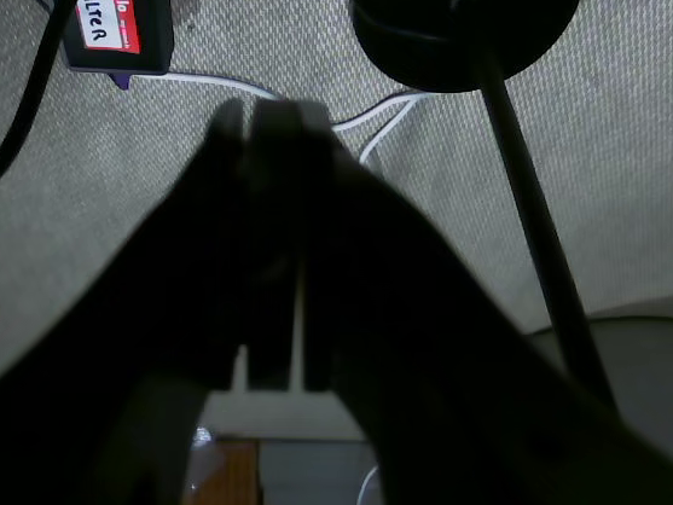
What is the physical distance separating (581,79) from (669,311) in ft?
1.692

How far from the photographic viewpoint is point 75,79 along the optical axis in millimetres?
667

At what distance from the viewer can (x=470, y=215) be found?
871 millimetres

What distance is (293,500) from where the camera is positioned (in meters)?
1.463

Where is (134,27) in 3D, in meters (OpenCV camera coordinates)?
(-0.161, -0.180, 0.506)

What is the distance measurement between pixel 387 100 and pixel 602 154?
266mm

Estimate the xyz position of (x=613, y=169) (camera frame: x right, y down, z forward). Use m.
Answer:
(0.322, -0.099, 0.801)

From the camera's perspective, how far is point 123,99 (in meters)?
0.692

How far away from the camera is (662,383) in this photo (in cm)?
105.9

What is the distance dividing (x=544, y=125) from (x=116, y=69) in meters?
0.460

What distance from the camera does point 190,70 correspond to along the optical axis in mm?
659

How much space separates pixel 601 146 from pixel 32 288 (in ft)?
2.605

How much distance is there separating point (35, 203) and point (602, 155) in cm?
68.9

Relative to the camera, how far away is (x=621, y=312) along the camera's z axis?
1052mm

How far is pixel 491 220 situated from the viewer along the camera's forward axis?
2.876 feet

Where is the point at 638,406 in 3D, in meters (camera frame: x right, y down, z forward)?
(0.443, 0.225, 1.036)

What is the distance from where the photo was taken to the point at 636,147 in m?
0.777

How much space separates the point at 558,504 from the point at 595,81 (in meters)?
0.718
